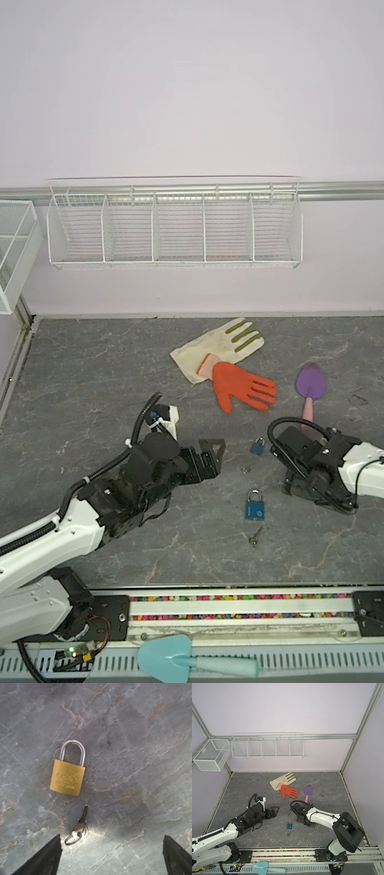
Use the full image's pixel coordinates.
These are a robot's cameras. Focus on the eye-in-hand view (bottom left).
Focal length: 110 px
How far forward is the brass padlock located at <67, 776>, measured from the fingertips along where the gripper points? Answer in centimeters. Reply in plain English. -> Only counting the approach direction, the brass padlock located at <67, 776> is forward of the fingertip plane by 2.0 cm.
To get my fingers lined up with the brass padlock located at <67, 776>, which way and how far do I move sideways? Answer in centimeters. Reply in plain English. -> I need to move sideways to line up with the brass padlock located at <67, 776>, and the move is 3.5 cm left.
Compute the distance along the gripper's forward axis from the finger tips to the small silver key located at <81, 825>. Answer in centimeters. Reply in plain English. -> Measured along the approach axis, the fingertips are short of the small silver key located at <81, 825> by 1.6 cm.
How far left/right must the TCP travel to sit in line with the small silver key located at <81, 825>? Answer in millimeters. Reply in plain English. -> The lateral shift required before the jaws line up with the small silver key located at <81, 825> is 29 mm left.
